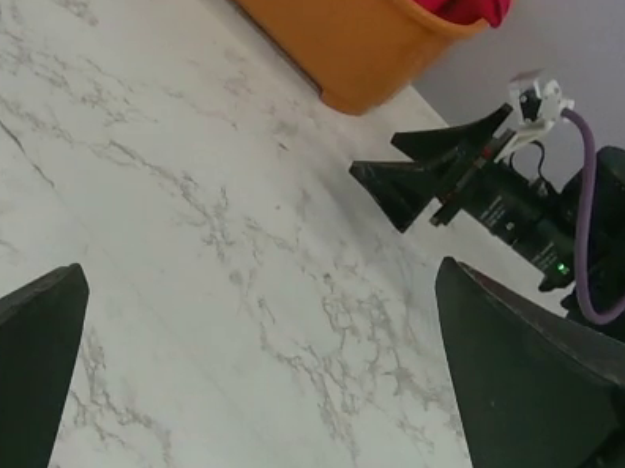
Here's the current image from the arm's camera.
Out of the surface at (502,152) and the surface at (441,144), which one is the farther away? surface at (441,144)
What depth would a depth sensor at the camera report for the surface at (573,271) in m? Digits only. 0.537
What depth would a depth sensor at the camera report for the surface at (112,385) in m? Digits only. 0.430
